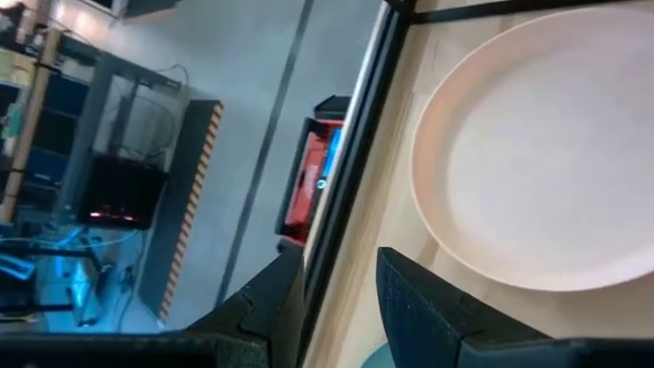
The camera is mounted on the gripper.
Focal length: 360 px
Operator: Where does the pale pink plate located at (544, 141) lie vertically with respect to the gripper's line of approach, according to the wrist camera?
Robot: 0.7 centimetres up
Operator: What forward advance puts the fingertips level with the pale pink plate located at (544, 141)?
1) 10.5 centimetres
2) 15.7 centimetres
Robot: 2) 15.7 centimetres
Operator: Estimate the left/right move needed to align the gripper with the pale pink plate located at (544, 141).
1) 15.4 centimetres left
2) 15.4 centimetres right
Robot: 2) 15.4 centimetres right
